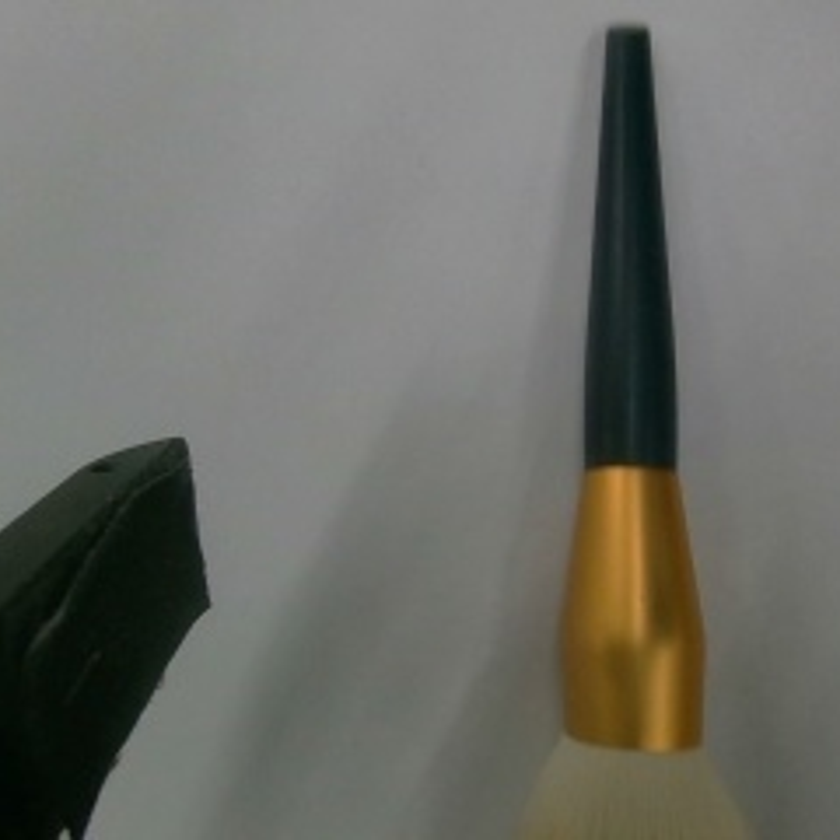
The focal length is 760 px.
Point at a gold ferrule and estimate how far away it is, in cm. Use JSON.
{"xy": [631, 614], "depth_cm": 12.5}
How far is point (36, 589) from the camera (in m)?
0.06
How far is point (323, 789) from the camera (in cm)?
14.4
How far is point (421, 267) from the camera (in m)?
0.16
